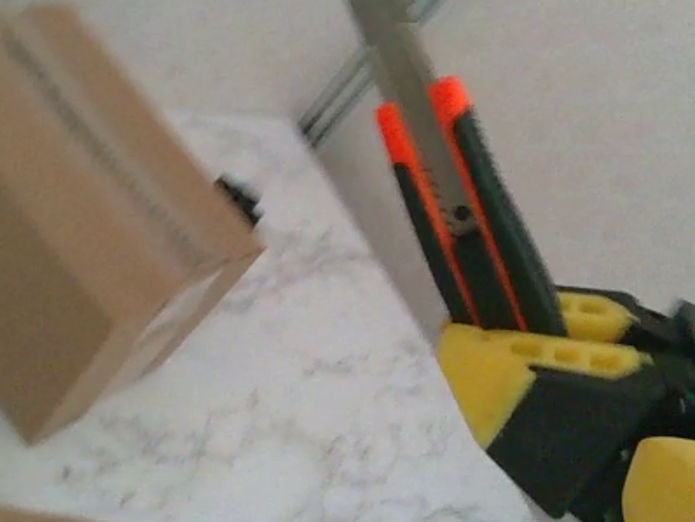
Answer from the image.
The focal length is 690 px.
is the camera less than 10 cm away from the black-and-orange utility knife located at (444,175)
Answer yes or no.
No.
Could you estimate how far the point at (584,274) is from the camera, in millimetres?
740
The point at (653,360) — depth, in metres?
0.228
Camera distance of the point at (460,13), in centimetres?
80.3
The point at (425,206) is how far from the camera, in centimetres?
23.0
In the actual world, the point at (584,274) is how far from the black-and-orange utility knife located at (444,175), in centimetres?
56.2
